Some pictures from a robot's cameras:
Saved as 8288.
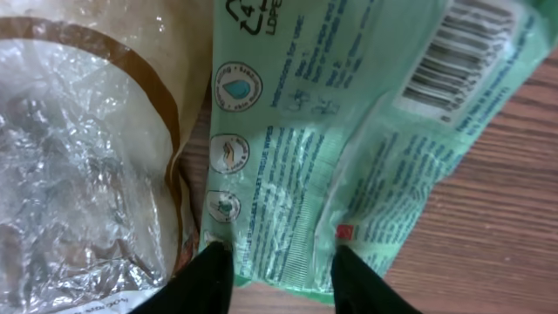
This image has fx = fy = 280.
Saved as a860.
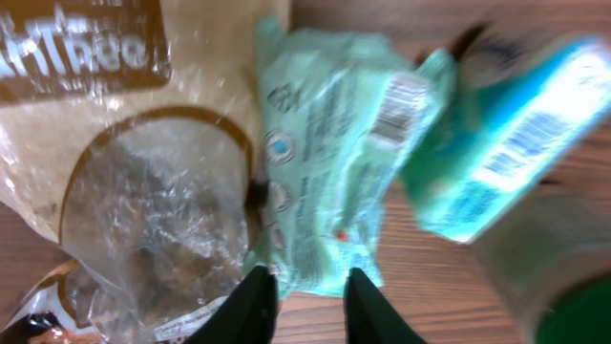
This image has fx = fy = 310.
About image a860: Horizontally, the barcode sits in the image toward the right.
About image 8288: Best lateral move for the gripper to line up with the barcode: right.
